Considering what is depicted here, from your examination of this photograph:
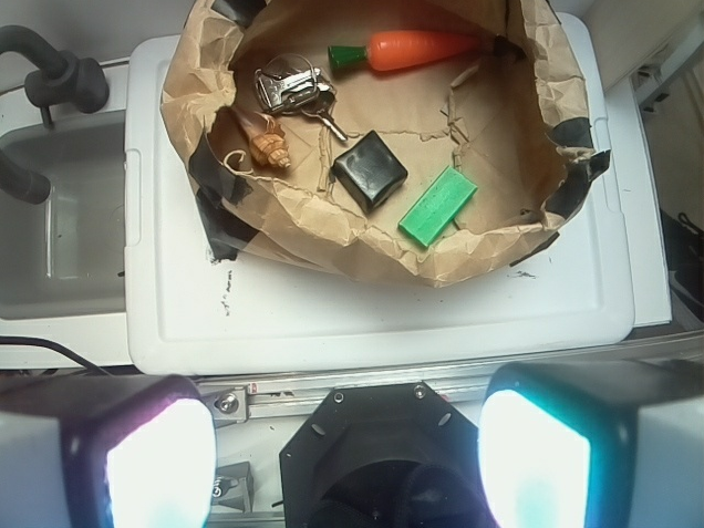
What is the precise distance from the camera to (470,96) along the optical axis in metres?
0.308

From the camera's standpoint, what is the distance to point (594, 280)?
0.297m

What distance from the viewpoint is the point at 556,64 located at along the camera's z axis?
210 millimetres

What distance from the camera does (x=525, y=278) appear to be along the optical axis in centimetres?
29.7

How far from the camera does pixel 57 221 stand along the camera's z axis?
307mm

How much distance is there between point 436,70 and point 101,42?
0.310 meters

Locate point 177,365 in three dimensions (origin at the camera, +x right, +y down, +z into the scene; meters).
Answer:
(-0.142, 0.083, 0.288)

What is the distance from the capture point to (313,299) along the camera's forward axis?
0.964 feet

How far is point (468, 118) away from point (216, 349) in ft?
0.926

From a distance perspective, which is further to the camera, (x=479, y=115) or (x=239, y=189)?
(x=479, y=115)

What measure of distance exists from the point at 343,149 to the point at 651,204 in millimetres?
269

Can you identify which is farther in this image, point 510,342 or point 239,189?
point 510,342

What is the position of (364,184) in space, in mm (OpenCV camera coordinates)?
(10, -61, 279)

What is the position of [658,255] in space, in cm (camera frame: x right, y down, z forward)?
(26.1, -0.8, 30.0)

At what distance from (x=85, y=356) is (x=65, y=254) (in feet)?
0.308

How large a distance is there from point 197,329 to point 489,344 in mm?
236

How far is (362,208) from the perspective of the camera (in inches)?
11.50

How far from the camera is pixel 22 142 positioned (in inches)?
12.39

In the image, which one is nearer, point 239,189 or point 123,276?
point 239,189

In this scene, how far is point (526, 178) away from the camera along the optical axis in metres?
0.294

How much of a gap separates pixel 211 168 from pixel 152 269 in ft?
0.485
